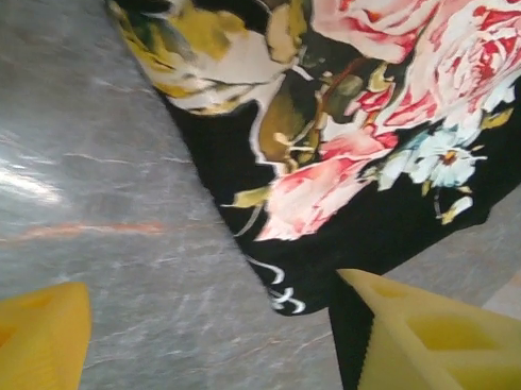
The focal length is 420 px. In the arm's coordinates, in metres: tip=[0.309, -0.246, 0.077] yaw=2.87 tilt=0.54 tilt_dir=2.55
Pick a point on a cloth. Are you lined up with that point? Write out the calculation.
Cloth: pixel (377, 74)
Spot straight below the gripper: (115, 149)
Offset right in the picture ≈ 0.073 m
Offset up in the picture ≈ 0.025 m
Picture right, in the arm's axes = (cos(yaw), sin(yaw)) = (cos(2.87), sin(2.87)) = (-0.963, 0.268)
Picture up, in the arm's axes = (-sin(yaw), cos(yaw)) = (-0.268, -0.963)
Move = offset right × picture right + offset up × picture up = 0.073 × (-0.963, 0.268) + 0.025 × (-0.268, -0.963) = (-0.077, -0.005) m
Goal = tip + move = (0.309, -0.246) + (-0.077, -0.005) = (0.232, -0.251) m
Distance to move = √((-0.077)² + (-0.005)²) = 0.077 m
Lined up (within 0.02 m)? 0.077 ≥ 0.02, so no
